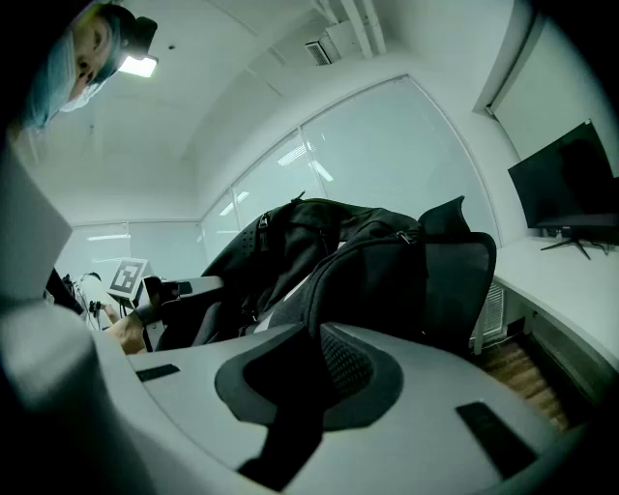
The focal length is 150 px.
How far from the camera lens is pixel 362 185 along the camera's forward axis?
3.543 ft

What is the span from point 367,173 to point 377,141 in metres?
0.301

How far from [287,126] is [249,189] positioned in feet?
2.877

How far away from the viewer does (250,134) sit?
1.589 meters

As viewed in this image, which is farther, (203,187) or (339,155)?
(203,187)

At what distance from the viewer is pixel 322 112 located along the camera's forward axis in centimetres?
115.5

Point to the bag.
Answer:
(319, 252)

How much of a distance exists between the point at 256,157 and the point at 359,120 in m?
1.207

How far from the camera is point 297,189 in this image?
135.4 cm

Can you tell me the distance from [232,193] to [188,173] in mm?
1615

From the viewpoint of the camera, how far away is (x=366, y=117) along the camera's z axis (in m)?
0.984

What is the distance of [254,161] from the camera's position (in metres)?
1.572

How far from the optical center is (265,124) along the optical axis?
147.3 centimetres

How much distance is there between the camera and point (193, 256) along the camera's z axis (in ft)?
7.150

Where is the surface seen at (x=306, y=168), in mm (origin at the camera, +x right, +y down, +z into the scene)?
(-48, -760, 1292)

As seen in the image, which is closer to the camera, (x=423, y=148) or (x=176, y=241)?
(x=423, y=148)

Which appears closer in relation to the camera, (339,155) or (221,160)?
(339,155)

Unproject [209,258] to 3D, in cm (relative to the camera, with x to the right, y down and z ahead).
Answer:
(-179.6, 18.8, 226.4)
